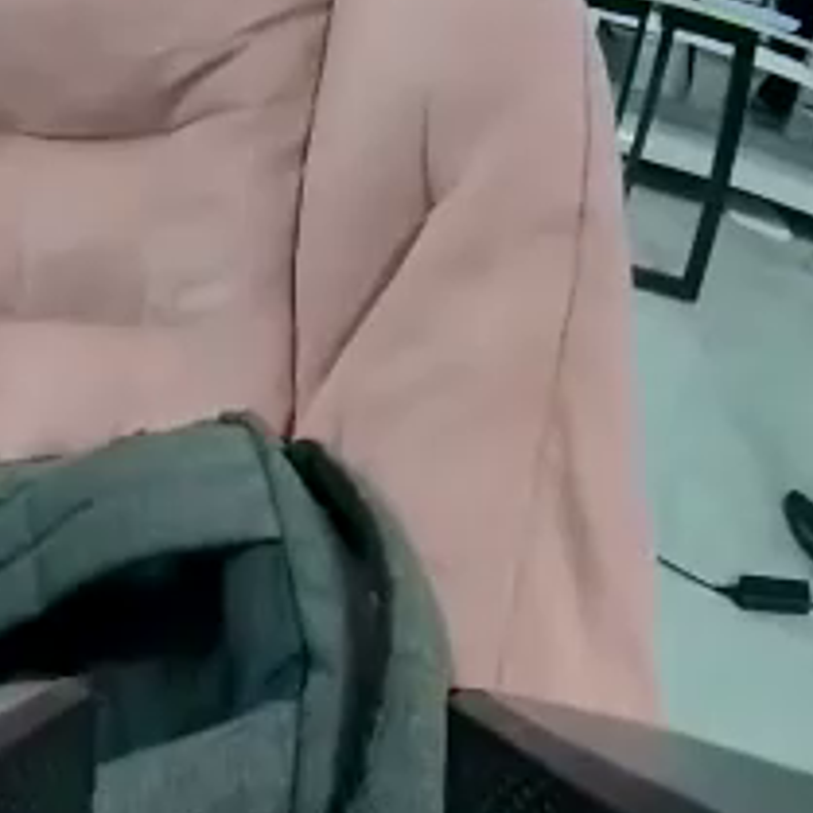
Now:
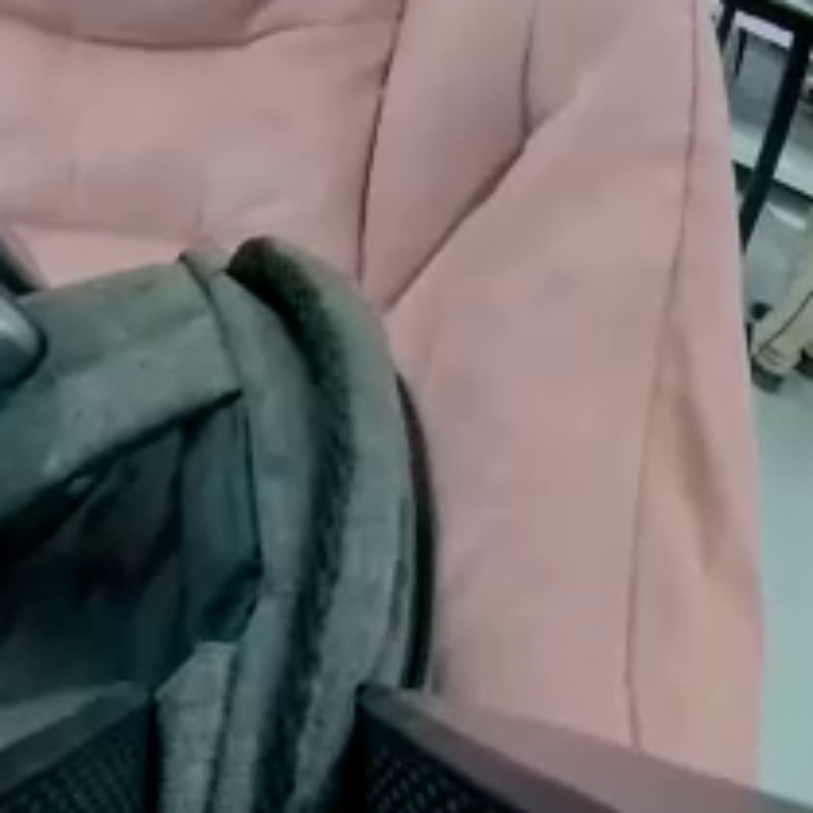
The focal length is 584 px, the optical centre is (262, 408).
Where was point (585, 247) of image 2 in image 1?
[478, 325]
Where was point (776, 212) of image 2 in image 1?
[734, 215]
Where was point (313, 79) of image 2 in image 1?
[239, 161]
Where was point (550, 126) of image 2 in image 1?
[447, 205]
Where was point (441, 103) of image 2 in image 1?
[352, 183]
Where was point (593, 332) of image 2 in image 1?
[485, 410]
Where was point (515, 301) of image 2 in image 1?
[415, 383]
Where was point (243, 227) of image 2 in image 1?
[183, 314]
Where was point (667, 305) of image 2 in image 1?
[556, 378]
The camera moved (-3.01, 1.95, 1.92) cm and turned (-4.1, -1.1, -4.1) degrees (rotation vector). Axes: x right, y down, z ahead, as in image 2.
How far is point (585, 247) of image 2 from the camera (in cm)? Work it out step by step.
In image 1: (478, 325)
Lens distortion: too large to triangulate
Depth ≈ 20.8 cm
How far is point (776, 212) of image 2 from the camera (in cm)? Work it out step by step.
In image 1: (734, 215)
Lens distortion: too large to triangulate
Depth ≈ 179.9 cm
